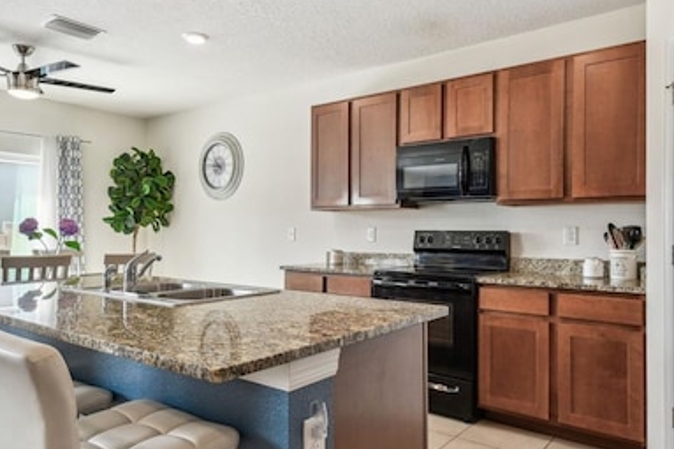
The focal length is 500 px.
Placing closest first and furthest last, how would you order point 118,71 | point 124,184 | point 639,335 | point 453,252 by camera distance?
point 639,335 < point 453,252 < point 118,71 < point 124,184

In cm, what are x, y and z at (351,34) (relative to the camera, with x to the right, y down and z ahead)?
(10, -133, 357)

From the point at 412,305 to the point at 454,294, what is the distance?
4.45 ft

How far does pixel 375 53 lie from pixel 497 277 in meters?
1.99

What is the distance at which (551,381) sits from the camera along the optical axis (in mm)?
2789

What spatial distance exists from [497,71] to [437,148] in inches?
24.5

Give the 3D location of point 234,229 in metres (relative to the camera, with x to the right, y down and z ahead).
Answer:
(-1.09, 0.06, 5.43)

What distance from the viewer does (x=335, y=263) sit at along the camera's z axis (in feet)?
14.1

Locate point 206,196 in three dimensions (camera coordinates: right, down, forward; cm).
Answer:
(-147, -31, 575)

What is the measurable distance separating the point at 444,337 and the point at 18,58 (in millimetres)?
3946

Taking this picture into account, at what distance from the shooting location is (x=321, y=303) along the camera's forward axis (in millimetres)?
1928

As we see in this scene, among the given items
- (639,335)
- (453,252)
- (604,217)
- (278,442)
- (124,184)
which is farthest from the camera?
(124,184)

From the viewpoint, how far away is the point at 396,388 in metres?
1.65

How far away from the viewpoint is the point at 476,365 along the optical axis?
307cm

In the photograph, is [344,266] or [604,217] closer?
[604,217]

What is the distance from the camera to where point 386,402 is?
5.22 feet

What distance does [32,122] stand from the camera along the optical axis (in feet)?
17.6

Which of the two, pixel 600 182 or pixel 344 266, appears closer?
pixel 600 182

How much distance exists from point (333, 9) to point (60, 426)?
2836 mm

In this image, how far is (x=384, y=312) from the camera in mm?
1681

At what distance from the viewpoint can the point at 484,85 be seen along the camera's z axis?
3.32 m

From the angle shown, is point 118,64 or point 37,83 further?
point 118,64

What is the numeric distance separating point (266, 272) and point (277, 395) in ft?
13.0
